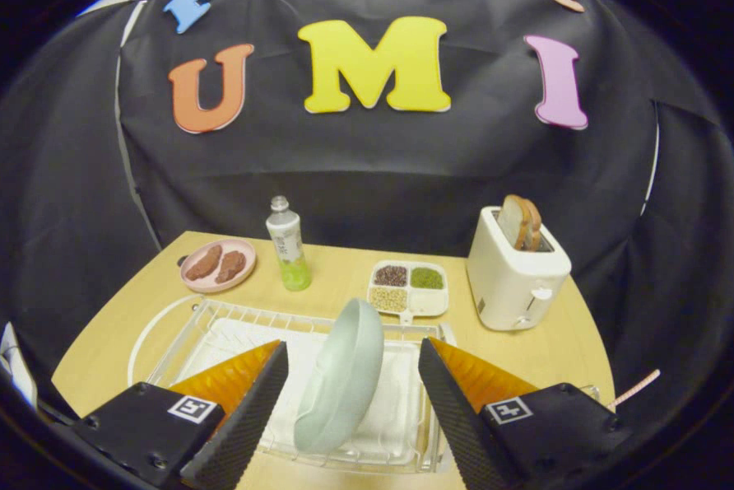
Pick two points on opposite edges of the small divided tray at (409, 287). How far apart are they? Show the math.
True span ≈ 16.4 cm
Edges: (367, 289), (449, 295)
Apparent span = √((449 − 367)² + (295 − 289)²) = 82 px
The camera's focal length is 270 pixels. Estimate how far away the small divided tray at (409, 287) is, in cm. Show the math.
Depth = focal length × true span / apparent span = 270 × 16.4 / 82 = 54.0 cm
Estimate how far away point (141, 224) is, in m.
0.740
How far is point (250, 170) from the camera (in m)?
0.657
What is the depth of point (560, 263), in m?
0.317
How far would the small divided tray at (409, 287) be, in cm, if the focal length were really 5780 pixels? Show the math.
Depth = focal length × true span / apparent span = 5780 × 16.4 / 82 = 1156.0 cm
